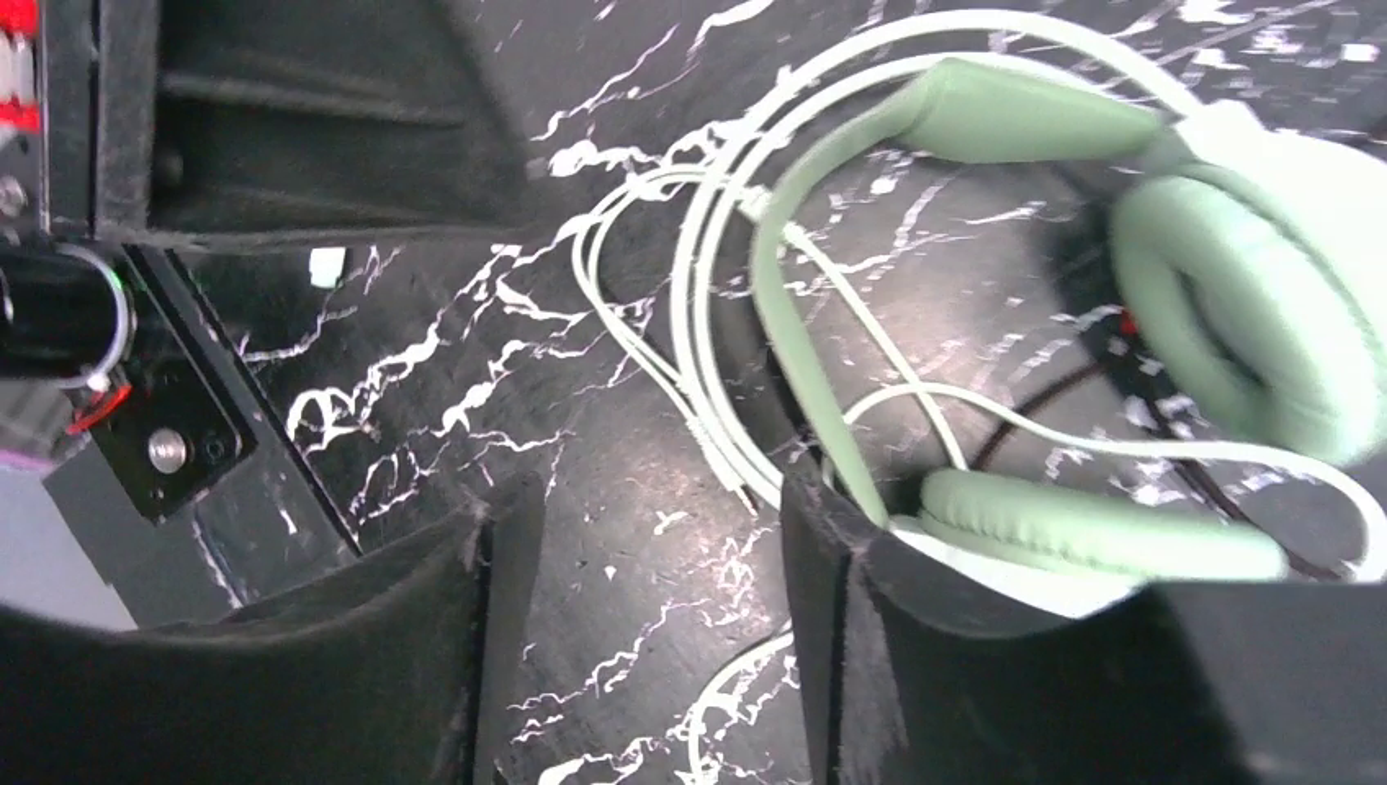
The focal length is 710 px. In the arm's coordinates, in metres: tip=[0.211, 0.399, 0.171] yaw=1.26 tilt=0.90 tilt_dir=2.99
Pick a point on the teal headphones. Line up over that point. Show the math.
Teal headphones: at (1250, 237)
Where the gripper would land: (734, 449)
Gap right in the image ~ 0.144 m
Gap up in the image ~ 0.060 m
Image right, in the arm's axes = (cos(yaw), sin(yaw)) = (cos(1.26), sin(1.26)) = (0.306, 0.952)
Image up, in the arm's axes = (-sin(yaw), cos(yaw)) = (-0.952, 0.306)
Move = gap right * image right + gap up * image up = 0.144 * (0.306, 0.952) + 0.060 * (-0.952, 0.306) = (-0.013, 0.155) m
Goal = tip + move = (0.211, 0.399) + (-0.013, 0.155) = (0.198, 0.554) m
Length of the move = sqrt((-0.013)**2 + 0.155**2) = 0.156 m
Already lined up (within 0.02 m)? 0.156 >= 0.02, so no
